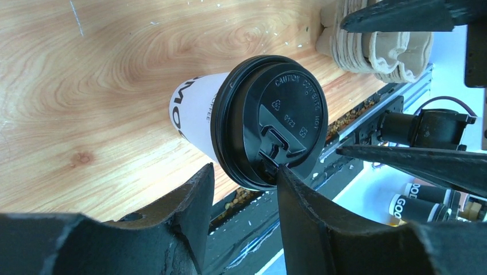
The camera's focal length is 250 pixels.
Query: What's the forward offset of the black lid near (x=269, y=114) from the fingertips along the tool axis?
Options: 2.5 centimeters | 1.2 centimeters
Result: 2.5 centimeters
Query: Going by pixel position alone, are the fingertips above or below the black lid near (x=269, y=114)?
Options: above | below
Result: below
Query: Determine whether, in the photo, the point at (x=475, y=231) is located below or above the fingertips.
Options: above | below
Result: below
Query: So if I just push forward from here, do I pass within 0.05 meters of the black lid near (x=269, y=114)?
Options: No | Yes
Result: Yes
